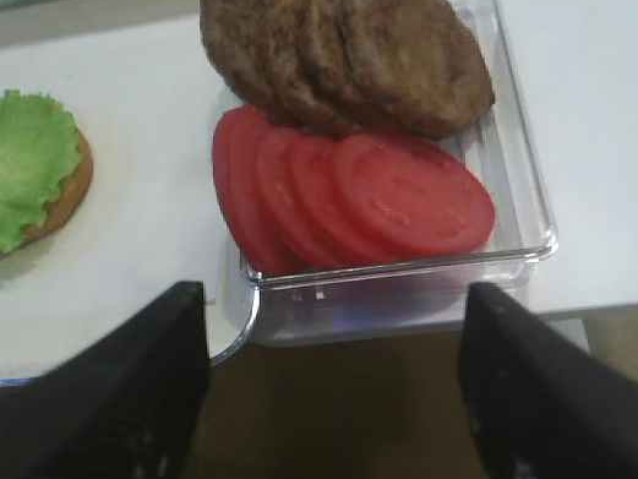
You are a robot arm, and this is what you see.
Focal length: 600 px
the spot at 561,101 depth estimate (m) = 0.311
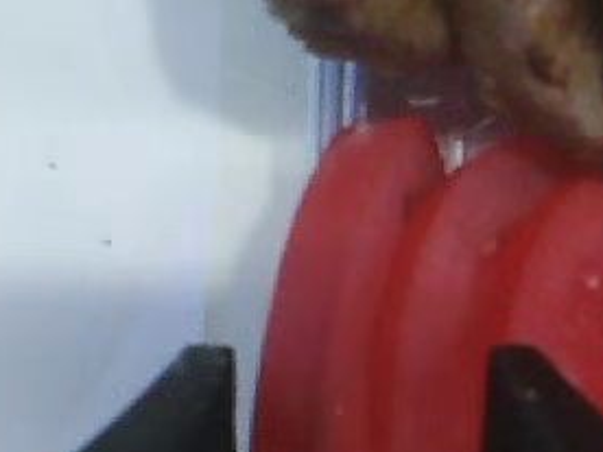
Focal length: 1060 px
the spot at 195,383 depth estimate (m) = 0.107
